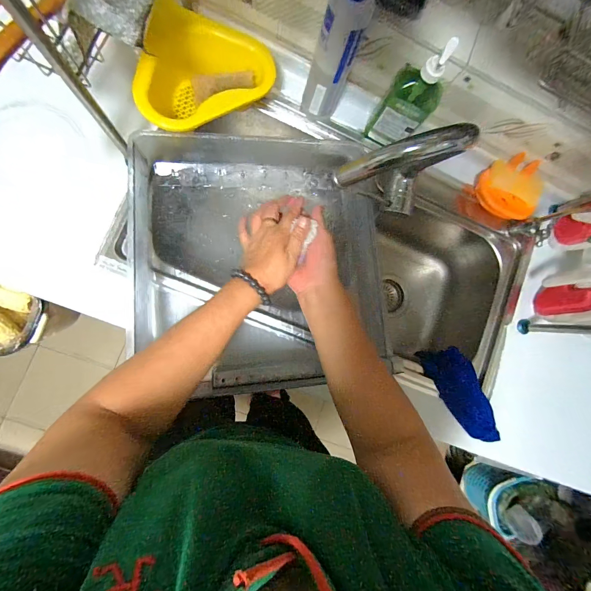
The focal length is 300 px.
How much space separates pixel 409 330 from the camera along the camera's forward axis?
76.6 centimetres

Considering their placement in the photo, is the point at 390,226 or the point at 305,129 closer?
the point at 305,129

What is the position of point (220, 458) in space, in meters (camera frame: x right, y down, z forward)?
(-0.065, 0.141, 0.256)

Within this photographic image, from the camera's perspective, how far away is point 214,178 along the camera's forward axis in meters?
0.54

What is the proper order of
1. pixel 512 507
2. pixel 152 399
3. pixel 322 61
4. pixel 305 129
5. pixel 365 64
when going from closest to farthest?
pixel 152 399 < pixel 322 61 < pixel 365 64 < pixel 305 129 < pixel 512 507

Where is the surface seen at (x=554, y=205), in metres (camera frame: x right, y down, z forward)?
(0.560, -0.194, 0.637)

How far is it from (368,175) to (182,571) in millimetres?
378

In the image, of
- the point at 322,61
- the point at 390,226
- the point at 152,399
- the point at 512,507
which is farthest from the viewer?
the point at 512,507

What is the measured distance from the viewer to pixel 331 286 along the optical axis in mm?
384

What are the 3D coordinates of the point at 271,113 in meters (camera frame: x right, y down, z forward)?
(-0.047, -0.353, 0.573)

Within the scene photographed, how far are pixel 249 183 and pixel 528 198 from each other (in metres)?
0.57

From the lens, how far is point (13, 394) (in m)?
1.16

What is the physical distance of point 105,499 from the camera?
20.5 cm

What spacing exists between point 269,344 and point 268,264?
194 millimetres

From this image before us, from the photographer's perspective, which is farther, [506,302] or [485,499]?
[485,499]

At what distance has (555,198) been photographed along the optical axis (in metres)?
0.62

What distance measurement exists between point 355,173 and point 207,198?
295 millimetres

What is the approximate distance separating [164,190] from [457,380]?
0.66m

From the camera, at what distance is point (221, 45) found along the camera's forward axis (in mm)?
481

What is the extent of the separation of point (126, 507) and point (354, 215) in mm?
532

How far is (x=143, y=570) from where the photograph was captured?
16.1cm

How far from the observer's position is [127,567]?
161mm

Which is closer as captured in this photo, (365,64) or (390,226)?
(365,64)
